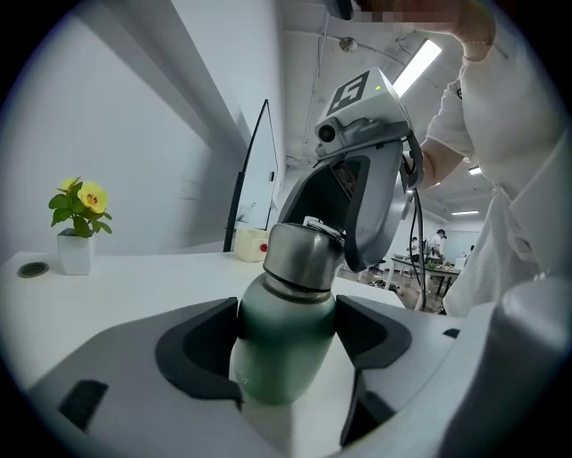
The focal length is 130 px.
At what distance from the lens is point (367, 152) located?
0.282 feet

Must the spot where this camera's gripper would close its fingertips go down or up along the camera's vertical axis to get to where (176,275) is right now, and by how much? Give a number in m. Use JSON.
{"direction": "down", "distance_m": 0.045}

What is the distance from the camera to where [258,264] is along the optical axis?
1.518ft

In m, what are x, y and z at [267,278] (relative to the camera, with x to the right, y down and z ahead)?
(-0.013, 0.034, 0.090)

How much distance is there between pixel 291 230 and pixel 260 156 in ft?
3.44

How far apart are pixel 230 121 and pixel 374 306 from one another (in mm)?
1057

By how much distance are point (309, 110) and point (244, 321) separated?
3230mm

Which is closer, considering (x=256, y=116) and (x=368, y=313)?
(x=368, y=313)

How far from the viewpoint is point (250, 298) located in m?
0.09

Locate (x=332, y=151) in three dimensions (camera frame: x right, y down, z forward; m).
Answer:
(0.049, -0.081, 0.125)

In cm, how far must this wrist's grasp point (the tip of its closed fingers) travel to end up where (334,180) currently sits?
11.7

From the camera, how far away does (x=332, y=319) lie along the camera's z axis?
3.42 inches

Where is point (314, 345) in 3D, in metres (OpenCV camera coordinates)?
(0.020, 0.082, 0.076)

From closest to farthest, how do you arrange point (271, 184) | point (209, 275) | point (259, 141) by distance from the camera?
point (209, 275) → point (259, 141) → point (271, 184)

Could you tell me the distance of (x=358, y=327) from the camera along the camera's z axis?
0.228ft

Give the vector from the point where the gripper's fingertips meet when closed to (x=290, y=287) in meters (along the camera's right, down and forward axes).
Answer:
(-0.005, -0.016, -0.029)

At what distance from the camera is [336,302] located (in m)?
0.10

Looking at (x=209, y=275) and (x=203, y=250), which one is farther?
(x=203, y=250)

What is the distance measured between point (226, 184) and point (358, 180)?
1271 millimetres

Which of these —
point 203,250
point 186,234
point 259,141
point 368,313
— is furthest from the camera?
point 203,250

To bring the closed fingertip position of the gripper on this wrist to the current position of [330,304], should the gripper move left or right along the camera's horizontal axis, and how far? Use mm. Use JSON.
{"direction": "right", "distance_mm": 24}

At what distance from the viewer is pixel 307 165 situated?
4.59 metres

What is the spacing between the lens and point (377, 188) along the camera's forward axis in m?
0.07

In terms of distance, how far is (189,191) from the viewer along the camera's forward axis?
716 mm

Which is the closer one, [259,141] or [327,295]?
[327,295]

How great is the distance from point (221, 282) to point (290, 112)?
329.8 cm

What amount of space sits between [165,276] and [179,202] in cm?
62.7
